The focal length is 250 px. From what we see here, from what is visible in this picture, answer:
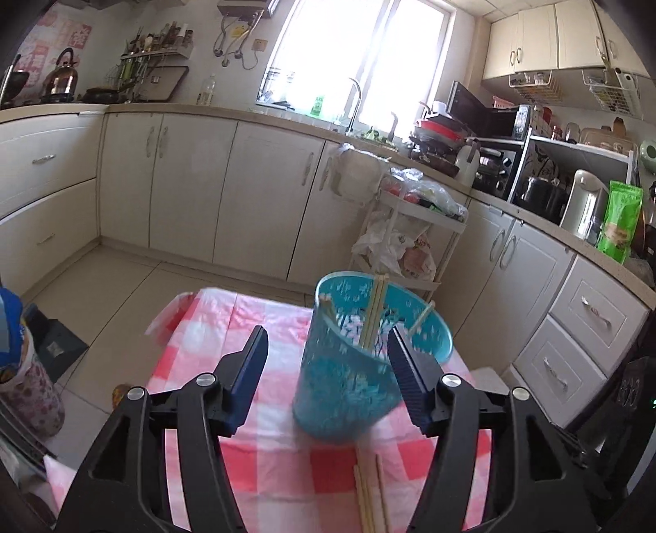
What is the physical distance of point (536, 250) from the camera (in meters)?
0.665

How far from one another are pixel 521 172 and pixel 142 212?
1.863 m

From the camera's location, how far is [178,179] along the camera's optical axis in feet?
3.055

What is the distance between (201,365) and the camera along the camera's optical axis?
27.0cm

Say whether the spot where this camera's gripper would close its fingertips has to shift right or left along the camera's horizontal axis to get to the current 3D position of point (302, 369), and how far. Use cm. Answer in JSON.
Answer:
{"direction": "left", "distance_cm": 2.2}

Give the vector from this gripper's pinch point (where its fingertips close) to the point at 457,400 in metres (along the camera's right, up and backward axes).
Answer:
(0.042, -0.008, 0.066)

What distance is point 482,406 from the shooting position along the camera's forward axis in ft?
0.209

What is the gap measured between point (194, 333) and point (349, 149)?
2.614ft

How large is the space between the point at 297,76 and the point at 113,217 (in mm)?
1369

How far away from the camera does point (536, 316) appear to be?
618mm

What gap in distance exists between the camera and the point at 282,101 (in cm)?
131.4

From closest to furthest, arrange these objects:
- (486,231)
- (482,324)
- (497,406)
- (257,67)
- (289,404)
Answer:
(497,406) < (289,404) < (482,324) < (486,231) < (257,67)

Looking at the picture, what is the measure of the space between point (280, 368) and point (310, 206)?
840mm

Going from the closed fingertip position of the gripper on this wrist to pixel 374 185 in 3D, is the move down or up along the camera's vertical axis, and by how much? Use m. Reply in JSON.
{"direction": "up", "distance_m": 0.335}

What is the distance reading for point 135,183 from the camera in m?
0.897

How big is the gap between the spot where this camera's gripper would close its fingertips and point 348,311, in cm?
15.0

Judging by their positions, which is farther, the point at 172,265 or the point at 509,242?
the point at 172,265

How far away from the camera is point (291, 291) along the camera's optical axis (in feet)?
4.143

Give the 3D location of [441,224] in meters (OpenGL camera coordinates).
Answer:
(0.432, 0.160, -0.866)

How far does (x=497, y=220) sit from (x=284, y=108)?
1.318m

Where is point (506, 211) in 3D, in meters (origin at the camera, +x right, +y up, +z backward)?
(0.743, 0.228, -0.829)

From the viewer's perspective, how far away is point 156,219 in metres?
0.998

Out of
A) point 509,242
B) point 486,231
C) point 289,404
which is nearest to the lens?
point 289,404

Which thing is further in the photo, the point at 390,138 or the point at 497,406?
the point at 390,138

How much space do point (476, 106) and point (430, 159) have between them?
70.6 centimetres

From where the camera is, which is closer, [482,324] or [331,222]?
[482,324]

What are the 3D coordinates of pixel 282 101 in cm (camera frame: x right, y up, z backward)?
(-27.4, 103.2, -131.3)
